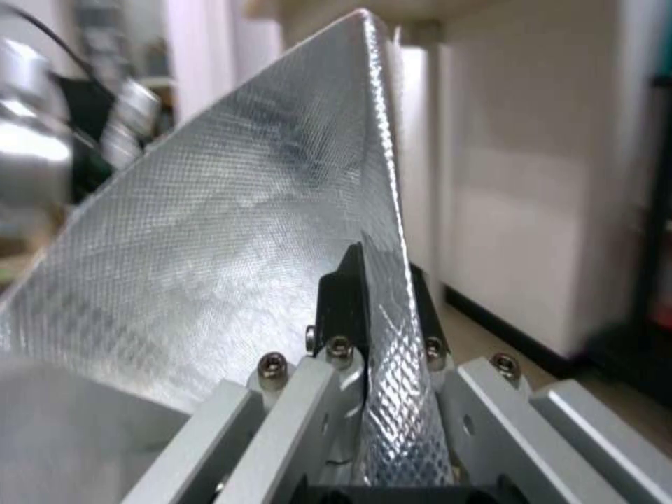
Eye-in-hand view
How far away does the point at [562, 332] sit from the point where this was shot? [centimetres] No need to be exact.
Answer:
88 centimetres
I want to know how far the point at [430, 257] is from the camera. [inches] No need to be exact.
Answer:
45 inches
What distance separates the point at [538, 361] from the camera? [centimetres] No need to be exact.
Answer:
89 centimetres
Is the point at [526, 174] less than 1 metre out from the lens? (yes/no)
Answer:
Yes
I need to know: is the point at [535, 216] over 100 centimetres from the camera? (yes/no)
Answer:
No
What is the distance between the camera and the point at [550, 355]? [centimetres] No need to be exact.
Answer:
89 centimetres
